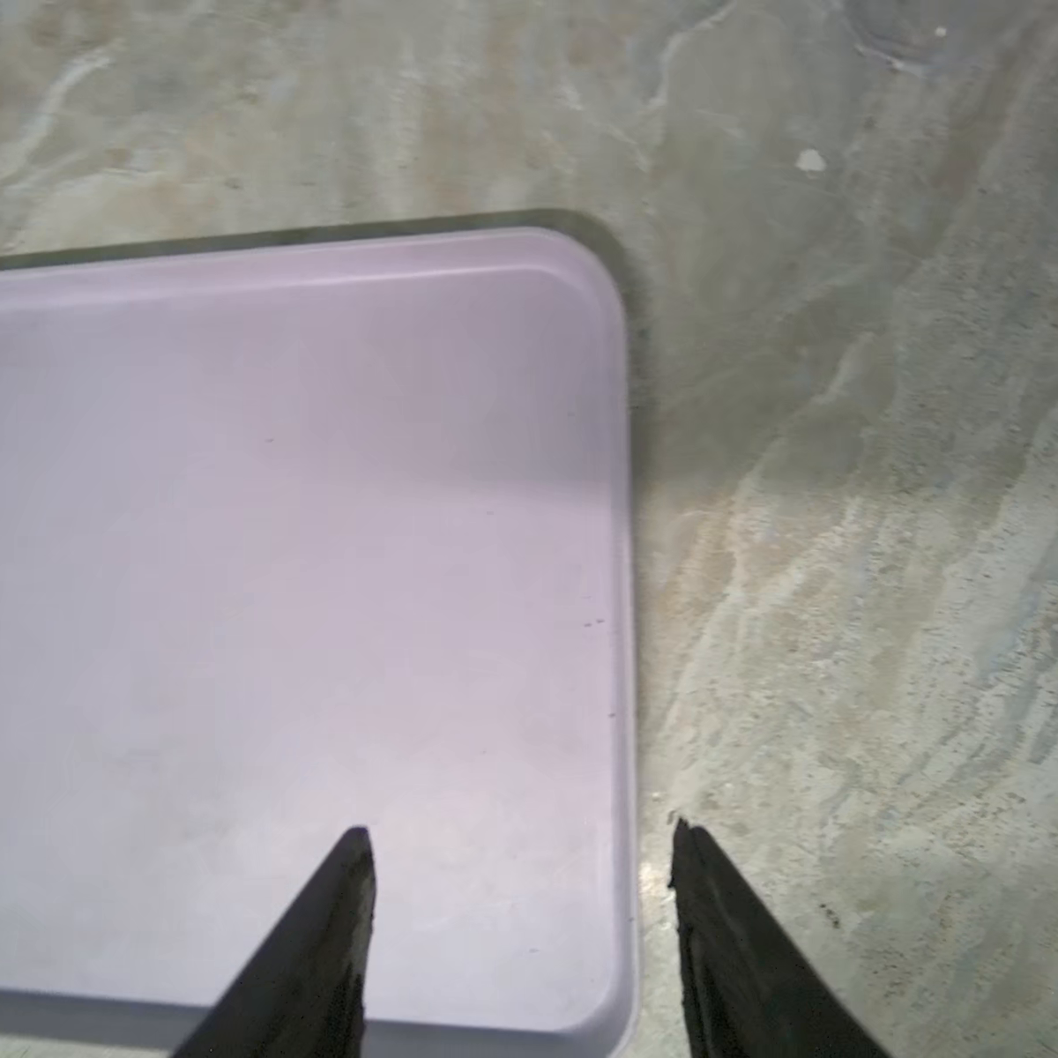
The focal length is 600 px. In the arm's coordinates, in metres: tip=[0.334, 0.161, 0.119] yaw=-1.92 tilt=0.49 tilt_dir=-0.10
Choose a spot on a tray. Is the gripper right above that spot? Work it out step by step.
Tray: pixel (194, 592)
Spot straight below the gripper: (554, 676)
Offset right in the picture ~ -0.136 m
Offset up in the picture ~ 0.025 m
Picture right, in the arm's axes = (cos(yaw), sin(yaw)) = (cos(-1.92), sin(-1.92)) = (-0.342, -0.940)
Picture up, in the arm's axes = (-sin(yaw), cos(yaw)) = (0.940, -0.342)
Move = offset right * picture right + offset up * picture up = -0.136 * (-0.342, -0.940) + 0.025 * (0.940, -0.342) = (0.070, 0.119) m
Goal = tip + move = (0.334, 0.161) + (0.070, 0.119) = (0.404, 0.280) m
Length of the move = sqrt(0.070**2 + 0.119**2) = 0.138 m
Lined up (within 0.02 m)? 0.138 >= 0.02, so no
